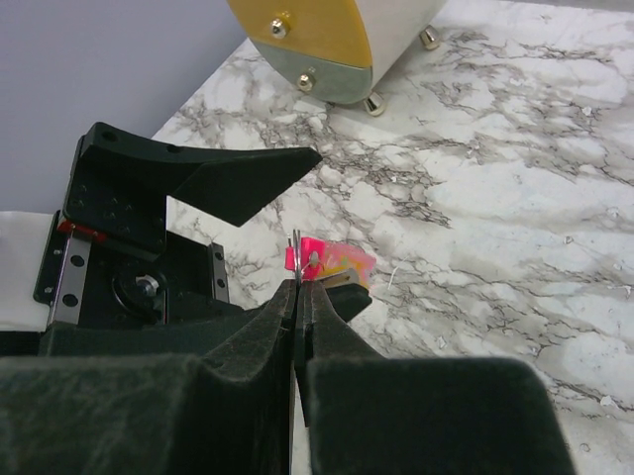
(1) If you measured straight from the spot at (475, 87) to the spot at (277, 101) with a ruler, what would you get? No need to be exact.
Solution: About 29 cm, straight-line.
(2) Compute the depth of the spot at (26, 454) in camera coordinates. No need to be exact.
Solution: Roughly 3 cm from the viewpoint.
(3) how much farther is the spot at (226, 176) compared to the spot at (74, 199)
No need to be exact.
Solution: My estimate is 4 cm.
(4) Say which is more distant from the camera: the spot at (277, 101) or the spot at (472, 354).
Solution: Probably the spot at (277, 101).
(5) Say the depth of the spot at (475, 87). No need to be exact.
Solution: 46 cm.
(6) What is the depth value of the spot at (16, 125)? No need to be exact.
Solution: About 59 cm from the camera.
